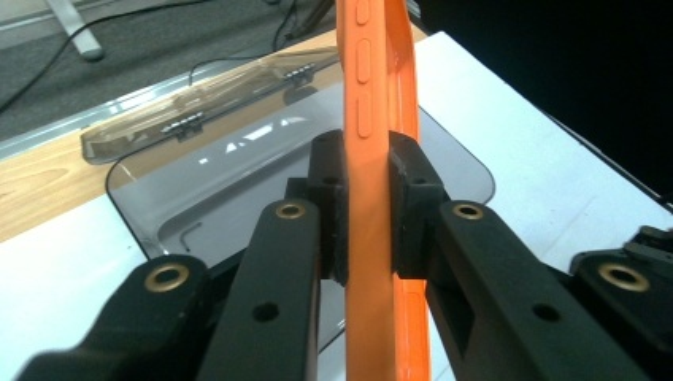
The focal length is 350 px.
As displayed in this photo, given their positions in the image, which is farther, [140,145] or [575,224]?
[575,224]

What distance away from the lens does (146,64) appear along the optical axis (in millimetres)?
1213

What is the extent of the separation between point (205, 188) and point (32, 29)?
137.0 centimetres

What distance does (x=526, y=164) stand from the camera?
1.340ft

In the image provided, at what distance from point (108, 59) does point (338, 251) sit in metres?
1.434

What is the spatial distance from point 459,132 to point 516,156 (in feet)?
0.242

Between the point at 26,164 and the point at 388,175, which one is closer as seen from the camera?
the point at 388,175

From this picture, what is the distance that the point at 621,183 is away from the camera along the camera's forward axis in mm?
419

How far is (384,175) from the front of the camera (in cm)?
9.5

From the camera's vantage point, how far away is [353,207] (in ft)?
0.305

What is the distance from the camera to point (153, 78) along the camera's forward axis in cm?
119.2

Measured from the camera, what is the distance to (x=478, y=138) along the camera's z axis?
0.416 m

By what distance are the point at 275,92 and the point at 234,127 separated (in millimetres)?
103

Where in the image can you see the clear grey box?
(238,173)

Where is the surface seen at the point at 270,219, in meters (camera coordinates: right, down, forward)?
(-0.014, 0.006, 0.076)

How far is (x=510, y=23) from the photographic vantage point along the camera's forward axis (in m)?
0.675

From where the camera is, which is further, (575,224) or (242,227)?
(575,224)

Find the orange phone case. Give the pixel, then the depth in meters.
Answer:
[369, 119], 0.099 meters

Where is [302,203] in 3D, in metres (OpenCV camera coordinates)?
(-0.008, 0.003, 0.082)
